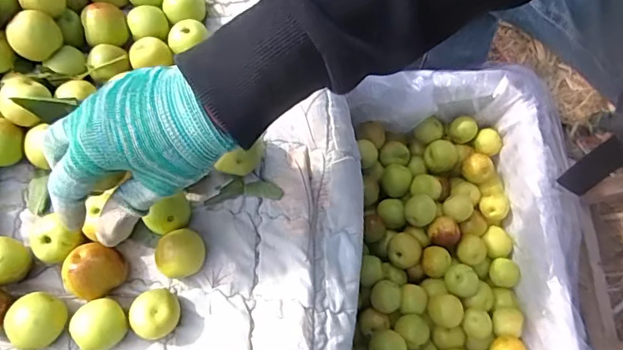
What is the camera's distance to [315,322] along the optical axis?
0.364 meters

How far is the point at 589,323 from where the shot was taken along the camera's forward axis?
66.8 cm

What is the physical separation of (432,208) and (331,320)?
24.0 centimetres

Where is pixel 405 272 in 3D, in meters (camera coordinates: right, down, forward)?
(0.107, 0.112, 0.568)

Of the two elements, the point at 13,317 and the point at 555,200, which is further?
the point at 555,200

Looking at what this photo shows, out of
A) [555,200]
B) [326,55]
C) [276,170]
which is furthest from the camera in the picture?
[555,200]

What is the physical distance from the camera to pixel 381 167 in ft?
2.029

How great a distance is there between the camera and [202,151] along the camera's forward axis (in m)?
0.282

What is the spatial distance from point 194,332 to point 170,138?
0.161 metres

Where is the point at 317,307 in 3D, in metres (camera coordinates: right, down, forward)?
(0.004, 0.098, 0.369)

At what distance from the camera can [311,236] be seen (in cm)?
38.5

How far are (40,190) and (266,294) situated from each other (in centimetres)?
19.7

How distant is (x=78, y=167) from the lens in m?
0.276

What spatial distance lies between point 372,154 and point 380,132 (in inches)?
1.44

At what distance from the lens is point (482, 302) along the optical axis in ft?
1.819

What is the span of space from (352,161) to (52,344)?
26.1 cm

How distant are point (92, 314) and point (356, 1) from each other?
0.268m

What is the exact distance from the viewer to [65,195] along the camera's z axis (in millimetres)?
287

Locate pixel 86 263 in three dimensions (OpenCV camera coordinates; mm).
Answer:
(-157, 62, 349)

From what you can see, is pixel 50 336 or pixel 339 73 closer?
pixel 339 73

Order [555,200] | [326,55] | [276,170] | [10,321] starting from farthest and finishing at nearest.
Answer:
1. [555,200]
2. [276,170]
3. [10,321]
4. [326,55]

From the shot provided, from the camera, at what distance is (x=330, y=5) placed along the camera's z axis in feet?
0.870
